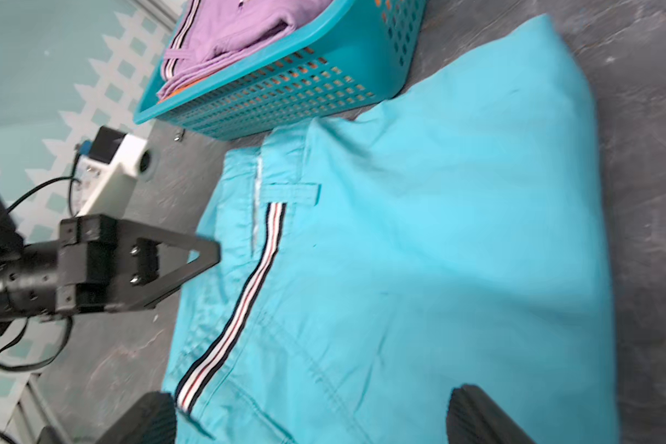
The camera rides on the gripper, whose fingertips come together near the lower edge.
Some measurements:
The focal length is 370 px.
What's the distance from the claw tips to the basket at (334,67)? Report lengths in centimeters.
21.7 centimeters
